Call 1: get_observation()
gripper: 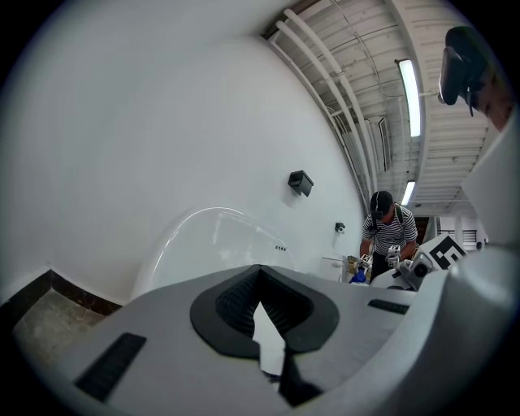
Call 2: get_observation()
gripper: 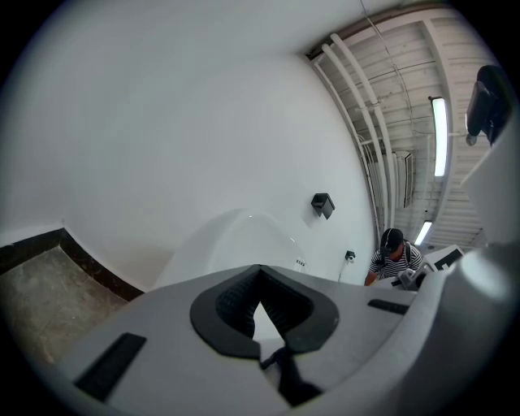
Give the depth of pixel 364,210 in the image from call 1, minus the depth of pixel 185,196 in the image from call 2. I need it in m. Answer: 2.47 m
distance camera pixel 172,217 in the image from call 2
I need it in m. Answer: 0.43 m
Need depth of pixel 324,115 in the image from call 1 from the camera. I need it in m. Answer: 1.50 m
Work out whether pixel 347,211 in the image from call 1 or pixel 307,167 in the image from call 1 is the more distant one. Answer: pixel 347,211 in the image from call 1
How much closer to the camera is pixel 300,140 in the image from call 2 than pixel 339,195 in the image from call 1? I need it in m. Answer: 0.71 m
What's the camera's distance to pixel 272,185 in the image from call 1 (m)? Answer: 0.78 m
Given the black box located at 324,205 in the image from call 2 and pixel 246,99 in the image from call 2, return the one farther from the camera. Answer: the black box located at 324,205 in the image from call 2
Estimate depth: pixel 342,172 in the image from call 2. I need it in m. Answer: 1.18 m
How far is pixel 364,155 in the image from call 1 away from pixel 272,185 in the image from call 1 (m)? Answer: 2.35 m
